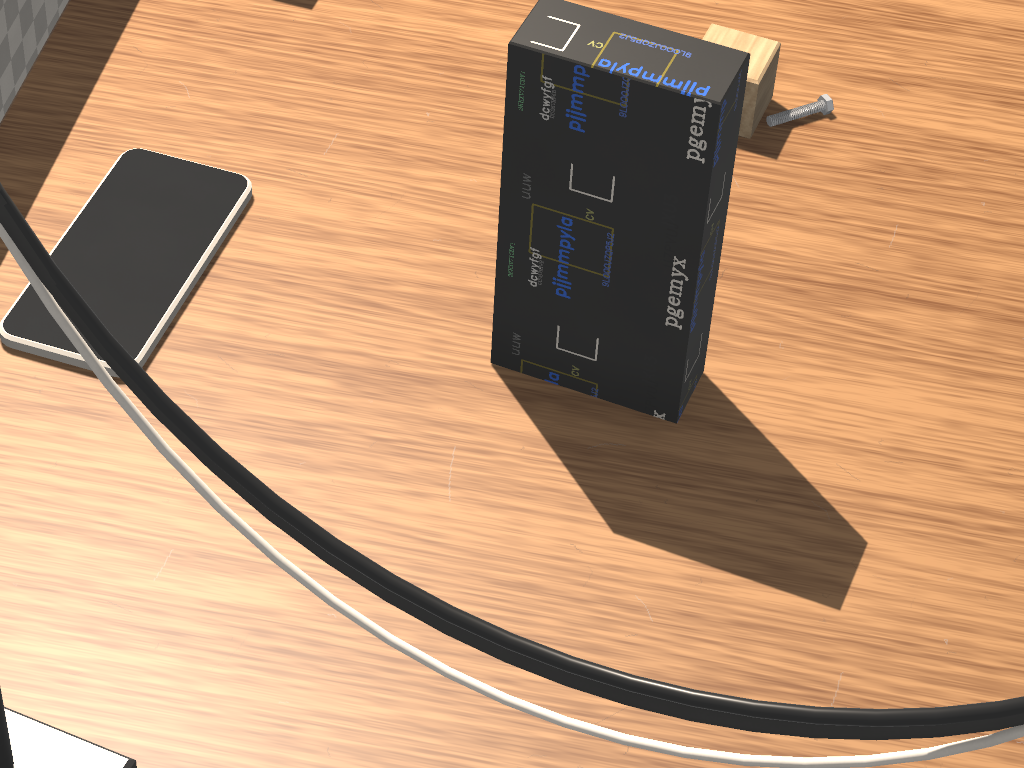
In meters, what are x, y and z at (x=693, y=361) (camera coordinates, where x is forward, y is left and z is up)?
(1.060, -0.082, 0.010)

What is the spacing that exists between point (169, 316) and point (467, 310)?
140mm

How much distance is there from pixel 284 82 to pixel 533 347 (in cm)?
24.8

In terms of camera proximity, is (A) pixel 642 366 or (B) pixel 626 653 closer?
(B) pixel 626 653

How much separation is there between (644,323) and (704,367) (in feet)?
0.236

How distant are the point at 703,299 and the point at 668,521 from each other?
0.099 metres

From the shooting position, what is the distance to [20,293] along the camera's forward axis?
1111 millimetres

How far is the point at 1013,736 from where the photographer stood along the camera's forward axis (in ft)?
2.126

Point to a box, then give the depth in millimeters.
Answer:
(613, 204), 996 millimeters

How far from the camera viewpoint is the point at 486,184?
1182 mm

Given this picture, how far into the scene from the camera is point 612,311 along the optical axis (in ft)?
3.406

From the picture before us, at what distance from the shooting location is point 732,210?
1.176 metres

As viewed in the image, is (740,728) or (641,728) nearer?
(740,728)

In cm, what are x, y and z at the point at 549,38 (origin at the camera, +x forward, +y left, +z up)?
(96.3, -1.5, 14.1)

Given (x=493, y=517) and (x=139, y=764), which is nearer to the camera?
(x=139, y=764)

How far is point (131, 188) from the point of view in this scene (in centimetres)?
115.5

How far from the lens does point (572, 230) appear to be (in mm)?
1015

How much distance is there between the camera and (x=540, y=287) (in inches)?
41.18

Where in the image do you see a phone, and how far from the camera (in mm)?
(134,253), 1122 mm
